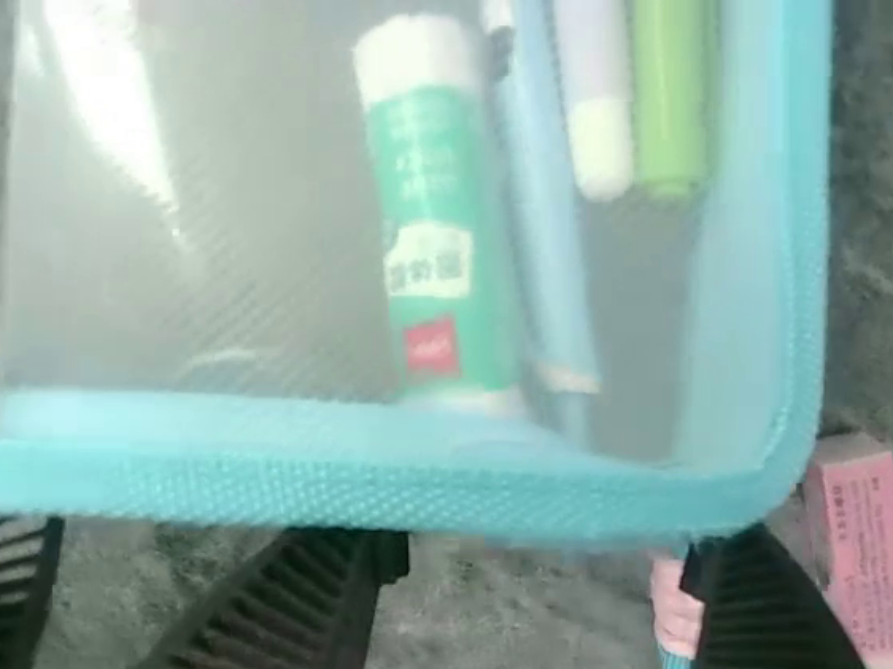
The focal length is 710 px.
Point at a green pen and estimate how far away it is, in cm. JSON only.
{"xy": [669, 94], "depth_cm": 14.4}
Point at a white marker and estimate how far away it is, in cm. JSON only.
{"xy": [593, 94], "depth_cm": 14.4}
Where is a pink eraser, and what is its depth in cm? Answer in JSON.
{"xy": [860, 539], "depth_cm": 16.3}
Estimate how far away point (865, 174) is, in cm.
15.9
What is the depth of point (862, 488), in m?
0.159
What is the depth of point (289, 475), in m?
0.107
